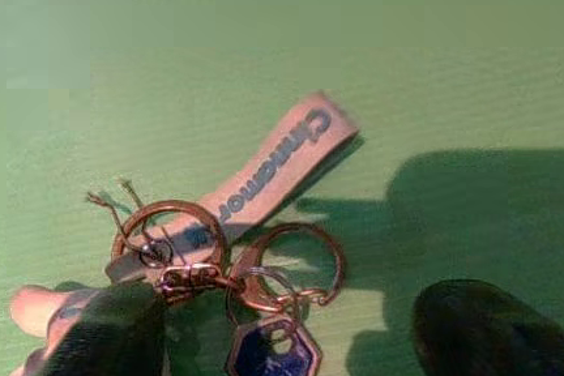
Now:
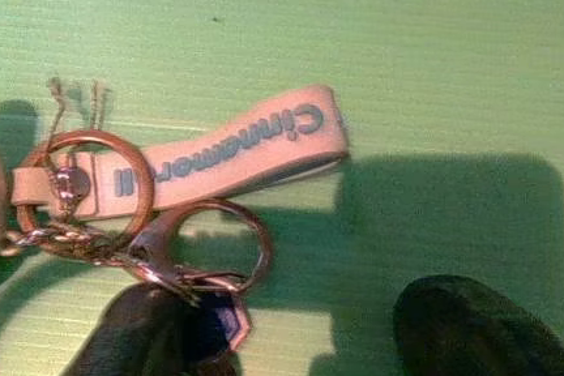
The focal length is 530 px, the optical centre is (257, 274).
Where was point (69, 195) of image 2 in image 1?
moved
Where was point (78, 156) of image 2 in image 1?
moved
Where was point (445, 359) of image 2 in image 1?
on the gripper
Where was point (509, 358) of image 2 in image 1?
on the gripper
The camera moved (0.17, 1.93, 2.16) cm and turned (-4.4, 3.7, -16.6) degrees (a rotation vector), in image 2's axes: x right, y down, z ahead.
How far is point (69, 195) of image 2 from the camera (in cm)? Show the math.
In image 1: it moved, so can't triangulate
Estimated depth ≈ 10.4 cm
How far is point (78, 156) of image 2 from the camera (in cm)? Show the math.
In image 1: it moved, so can't triangulate
Estimated depth ≈ 10.7 cm
